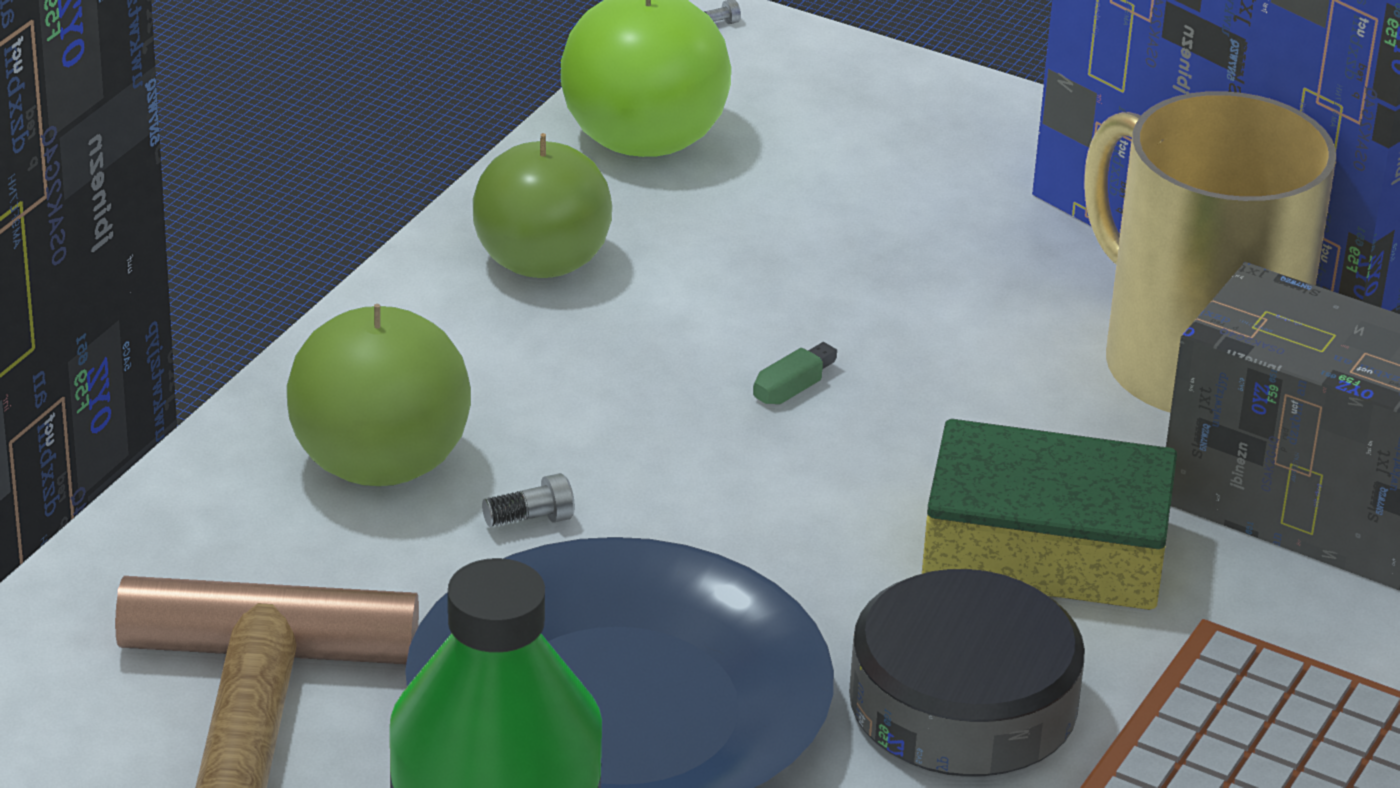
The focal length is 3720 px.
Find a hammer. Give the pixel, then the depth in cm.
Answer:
[259, 650], 135.6 cm

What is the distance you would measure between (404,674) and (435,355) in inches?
5.32

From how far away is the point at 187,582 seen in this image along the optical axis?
138.5 cm

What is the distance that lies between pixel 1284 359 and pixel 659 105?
13.37 inches

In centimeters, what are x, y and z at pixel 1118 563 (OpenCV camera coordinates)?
(16.0, 6.5, 142.0)

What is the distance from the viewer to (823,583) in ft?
4.722

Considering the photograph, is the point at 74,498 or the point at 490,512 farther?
the point at 74,498

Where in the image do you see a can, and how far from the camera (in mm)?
[966, 672], 1346 mm

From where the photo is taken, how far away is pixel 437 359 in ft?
4.756

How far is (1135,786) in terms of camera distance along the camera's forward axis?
132.6cm

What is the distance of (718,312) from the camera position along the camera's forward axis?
1584 millimetres

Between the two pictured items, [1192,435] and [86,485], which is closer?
[1192,435]

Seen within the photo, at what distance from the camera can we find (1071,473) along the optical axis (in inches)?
56.72

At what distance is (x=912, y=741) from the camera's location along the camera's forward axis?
134.5 centimetres

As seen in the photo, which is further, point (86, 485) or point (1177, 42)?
point (86, 485)

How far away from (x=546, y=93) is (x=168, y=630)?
208.9 centimetres

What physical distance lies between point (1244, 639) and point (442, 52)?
7.132 feet

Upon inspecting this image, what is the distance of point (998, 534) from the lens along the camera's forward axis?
4.666 ft

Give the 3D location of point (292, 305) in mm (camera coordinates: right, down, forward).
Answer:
(-345, -75, 3146)
